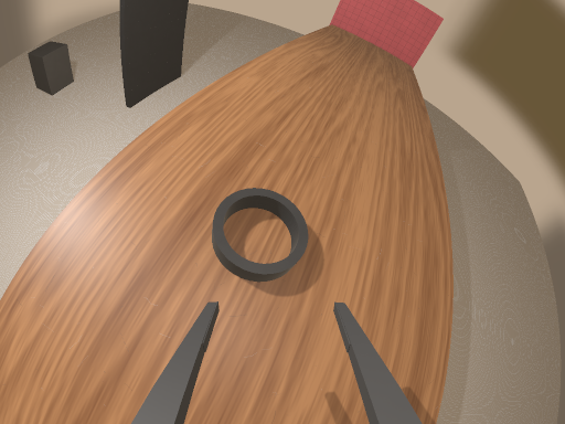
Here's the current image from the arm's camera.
Distance between the surface at 268,266 and the surface at 228,199 please
Tell me briefly. -> Best guess: 8.0 centimeters.
How much deeper does the surface at 372,188 sit in the image than the surface at 268,266? Answer in a sentence. -> The gap is 14.0 centimeters.
Where along the depth axis is the surface at 190,85, counting from the camera? Tell me briefly. -> 183.0 centimeters or so.
In this picture, how far from the camera is the surface at 411,237? Tell me briefly. -> Close to 32.8 centimeters.
Tell me the distance from the viewpoint to the surface at 78,77. Answer in a sentence. -> It's roughly 155.8 centimeters from the lens.
